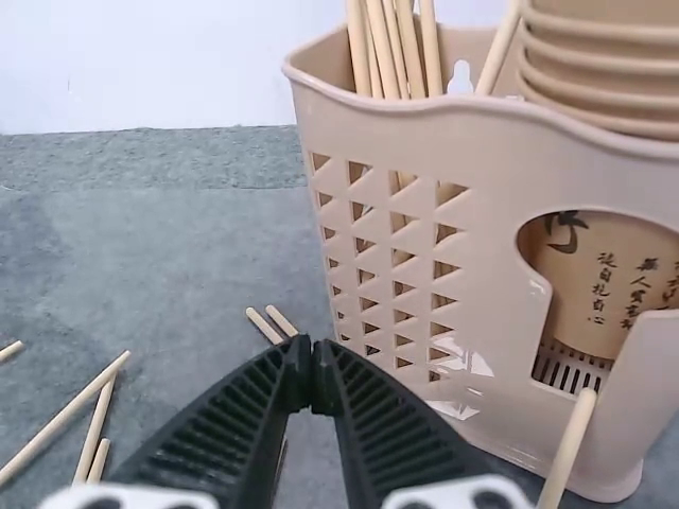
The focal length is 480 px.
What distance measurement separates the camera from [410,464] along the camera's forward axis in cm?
8.2

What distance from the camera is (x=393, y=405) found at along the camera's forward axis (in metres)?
0.097

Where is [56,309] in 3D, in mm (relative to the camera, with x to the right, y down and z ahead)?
(-192, 35, 313)

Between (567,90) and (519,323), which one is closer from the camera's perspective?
(567,90)

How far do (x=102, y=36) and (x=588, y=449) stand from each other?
0.506 metres

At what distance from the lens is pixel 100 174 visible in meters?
0.443

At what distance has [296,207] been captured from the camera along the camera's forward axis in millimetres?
370

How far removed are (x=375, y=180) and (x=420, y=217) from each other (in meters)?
0.018

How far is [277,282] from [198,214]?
11.0 centimetres

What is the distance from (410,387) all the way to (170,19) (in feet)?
1.297

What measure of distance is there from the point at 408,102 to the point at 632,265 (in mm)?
73

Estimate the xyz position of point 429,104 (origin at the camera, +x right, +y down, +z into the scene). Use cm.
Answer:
(1.9, -3.8, 11.9)

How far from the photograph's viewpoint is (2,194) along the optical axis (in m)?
0.434

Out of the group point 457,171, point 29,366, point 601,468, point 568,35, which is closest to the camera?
point 568,35

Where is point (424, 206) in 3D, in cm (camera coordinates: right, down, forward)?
(2.2, -1.4, 14.2)

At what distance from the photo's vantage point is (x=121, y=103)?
496 mm

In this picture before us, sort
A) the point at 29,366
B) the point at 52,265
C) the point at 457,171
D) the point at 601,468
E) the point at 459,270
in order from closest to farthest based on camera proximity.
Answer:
the point at 457,171 < the point at 459,270 < the point at 601,468 < the point at 29,366 < the point at 52,265

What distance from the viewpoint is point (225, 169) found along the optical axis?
1.390 feet

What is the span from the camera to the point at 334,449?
0.226 meters

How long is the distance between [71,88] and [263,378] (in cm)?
51.1

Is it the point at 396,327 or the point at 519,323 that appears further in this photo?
the point at 396,327

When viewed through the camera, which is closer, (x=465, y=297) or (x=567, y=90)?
(x=567, y=90)

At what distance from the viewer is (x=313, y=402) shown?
11.9cm
